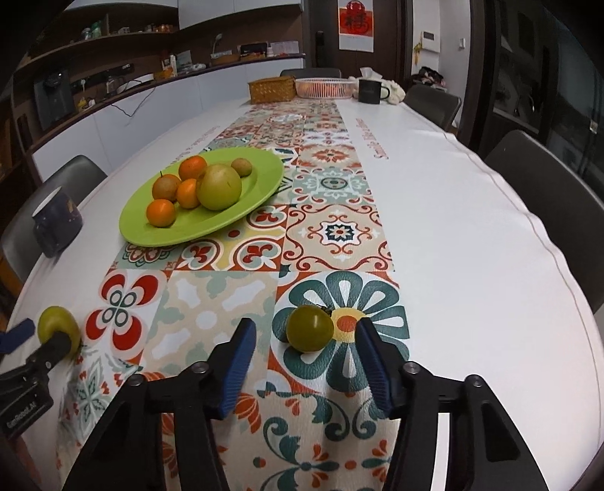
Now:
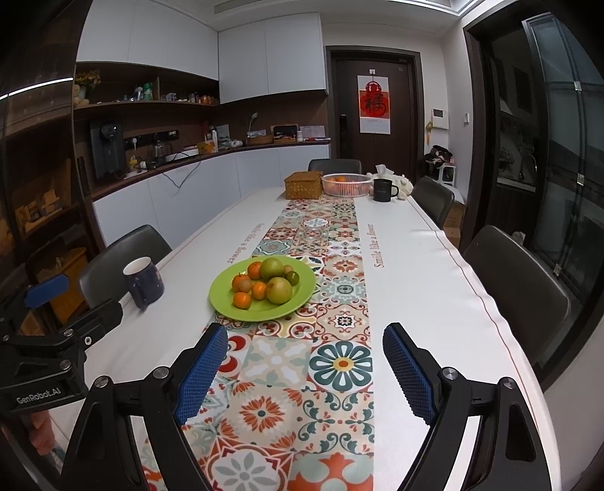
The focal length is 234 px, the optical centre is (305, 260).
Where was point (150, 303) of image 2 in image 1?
[63, 248]
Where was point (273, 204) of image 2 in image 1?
[234, 110]
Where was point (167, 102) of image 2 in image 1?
[117, 36]
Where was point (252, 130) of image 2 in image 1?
[216, 51]
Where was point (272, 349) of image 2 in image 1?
[201, 296]
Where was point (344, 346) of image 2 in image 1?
[344, 283]
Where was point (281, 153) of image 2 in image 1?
[249, 70]
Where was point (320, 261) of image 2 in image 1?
[291, 151]
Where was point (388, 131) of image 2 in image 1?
[371, 49]
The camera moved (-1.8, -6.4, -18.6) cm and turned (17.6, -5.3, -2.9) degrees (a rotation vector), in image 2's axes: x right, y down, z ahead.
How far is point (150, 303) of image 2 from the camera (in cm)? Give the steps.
Same point in image 1: (63, 248)
Lens distortion: too large to triangulate
Depth ≈ 44.7 cm
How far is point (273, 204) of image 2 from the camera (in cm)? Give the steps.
Same point in image 1: (234, 110)
Lens distortion: too large to triangulate
Depth ≈ 103.0 cm
